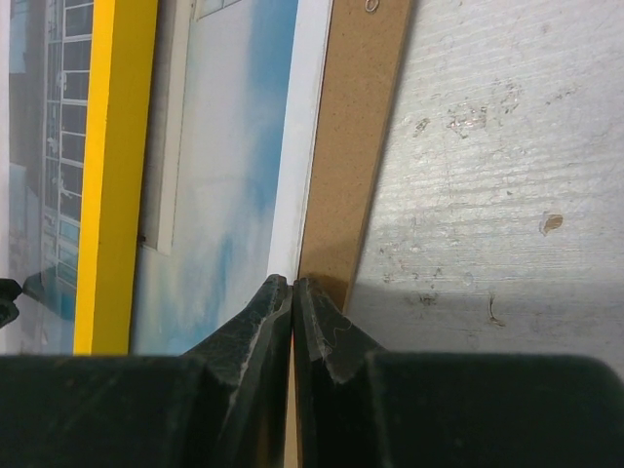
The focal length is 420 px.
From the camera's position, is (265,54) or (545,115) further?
(265,54)

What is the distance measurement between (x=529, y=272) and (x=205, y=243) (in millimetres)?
126

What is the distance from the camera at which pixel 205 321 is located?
7.37 inches

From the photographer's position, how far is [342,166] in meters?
0.141

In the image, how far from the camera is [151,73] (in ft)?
0.644

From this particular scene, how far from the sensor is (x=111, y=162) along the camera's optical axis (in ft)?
0.619

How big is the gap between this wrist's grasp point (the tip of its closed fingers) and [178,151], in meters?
0.087

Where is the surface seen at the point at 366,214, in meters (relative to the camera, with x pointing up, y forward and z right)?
(0.006, 0.140, 0.018)

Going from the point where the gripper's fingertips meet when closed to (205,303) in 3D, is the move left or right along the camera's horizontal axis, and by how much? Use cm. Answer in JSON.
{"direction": "left", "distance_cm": 4.0}

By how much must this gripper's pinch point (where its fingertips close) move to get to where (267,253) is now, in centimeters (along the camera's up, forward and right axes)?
(1.0, 1.3, -1.0)

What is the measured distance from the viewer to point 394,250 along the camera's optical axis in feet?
0.447

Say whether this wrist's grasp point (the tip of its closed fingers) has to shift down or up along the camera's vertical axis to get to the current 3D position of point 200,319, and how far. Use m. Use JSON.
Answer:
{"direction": "down", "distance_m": 0.020}

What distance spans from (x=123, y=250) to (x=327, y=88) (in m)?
0.129

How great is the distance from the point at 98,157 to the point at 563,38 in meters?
0.180

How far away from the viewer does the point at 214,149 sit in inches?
6.91

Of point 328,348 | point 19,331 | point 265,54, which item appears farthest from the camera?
point 19,331

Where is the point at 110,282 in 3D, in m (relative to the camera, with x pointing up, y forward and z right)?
(-0.024, 0.203, -0.098)

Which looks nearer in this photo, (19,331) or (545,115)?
(545,115)

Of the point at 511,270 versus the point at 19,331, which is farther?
the point at 19,331

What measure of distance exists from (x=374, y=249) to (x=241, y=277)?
6.0 cm

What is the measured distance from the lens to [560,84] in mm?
107

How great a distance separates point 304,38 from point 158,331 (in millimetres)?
152

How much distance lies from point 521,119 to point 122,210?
0.170m

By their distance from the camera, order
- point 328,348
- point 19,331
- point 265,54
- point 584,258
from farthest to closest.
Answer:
point 19,331 > point 265,54 > point 584,258 > point 328,348

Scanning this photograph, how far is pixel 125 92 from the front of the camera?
0.608ft

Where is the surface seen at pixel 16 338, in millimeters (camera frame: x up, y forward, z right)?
(-84, 328, -236)

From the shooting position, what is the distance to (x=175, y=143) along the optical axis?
19.1cm
